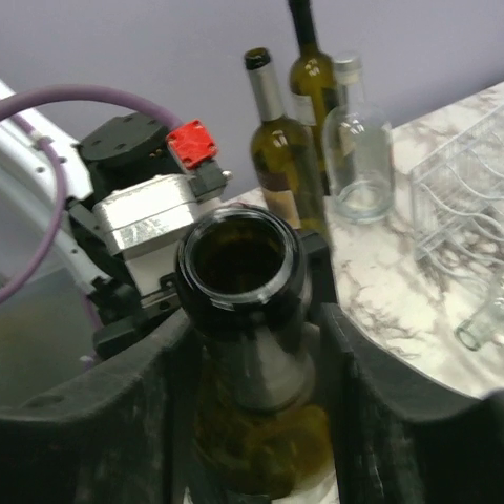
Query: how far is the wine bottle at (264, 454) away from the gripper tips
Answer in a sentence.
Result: It's 50 mm.
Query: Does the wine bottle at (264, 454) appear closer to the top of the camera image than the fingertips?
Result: No.
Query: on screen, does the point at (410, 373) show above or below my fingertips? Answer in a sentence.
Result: In the image, the point at (410, 373) is below the fingertips.
